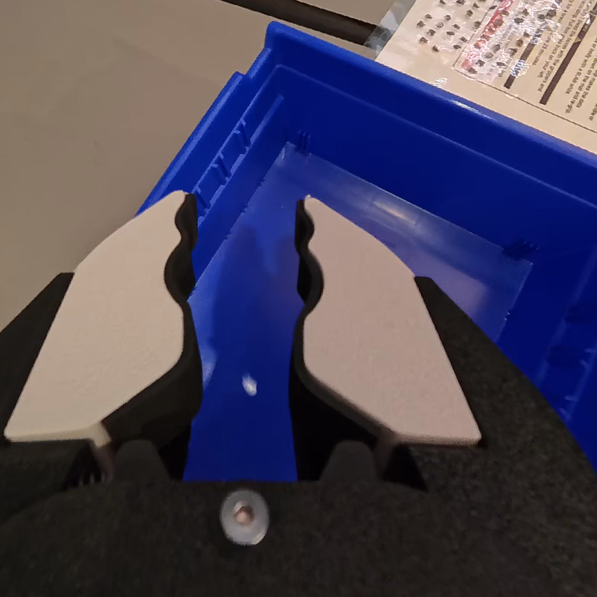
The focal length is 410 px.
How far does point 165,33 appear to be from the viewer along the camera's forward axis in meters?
0.301

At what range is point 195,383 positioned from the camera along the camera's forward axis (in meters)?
0.075

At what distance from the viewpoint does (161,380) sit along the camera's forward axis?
69 mm

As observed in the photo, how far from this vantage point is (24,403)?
0.063 metres

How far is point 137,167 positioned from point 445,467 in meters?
0.295

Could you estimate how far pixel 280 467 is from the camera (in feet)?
0.889

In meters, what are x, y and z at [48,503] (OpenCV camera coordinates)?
(-0.031, 0.024, 0.050)

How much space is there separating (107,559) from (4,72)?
40.7 centimetres

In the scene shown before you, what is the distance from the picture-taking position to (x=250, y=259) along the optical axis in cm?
28.1

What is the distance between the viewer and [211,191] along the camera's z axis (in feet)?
0.747

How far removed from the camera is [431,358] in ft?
0.263

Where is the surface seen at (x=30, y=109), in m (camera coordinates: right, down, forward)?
(-0.226, -0.157, 0.292)

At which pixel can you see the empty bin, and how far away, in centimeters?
[499,168], 21.8 centimeters
